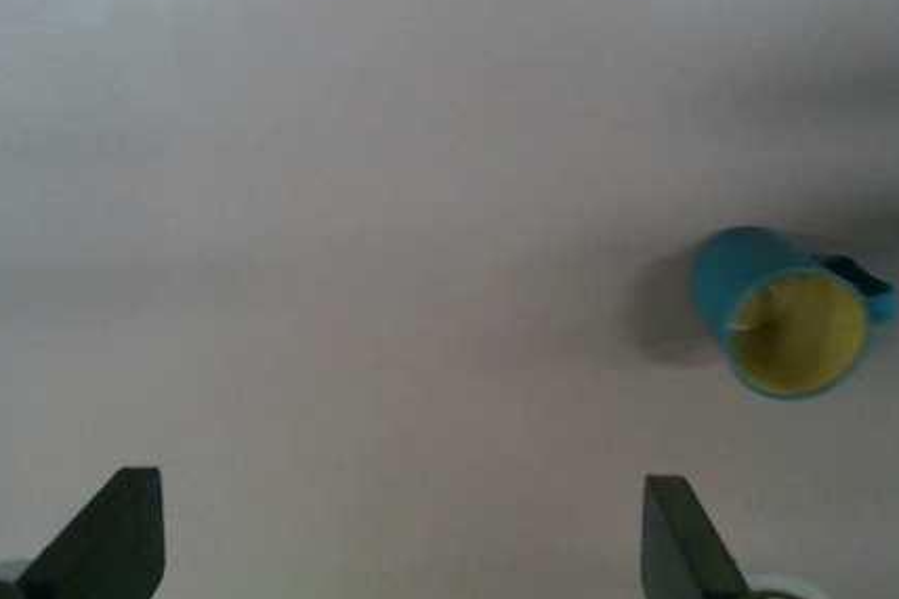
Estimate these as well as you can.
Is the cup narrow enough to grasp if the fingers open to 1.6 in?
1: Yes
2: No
2: No
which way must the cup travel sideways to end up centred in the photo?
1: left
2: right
1: left
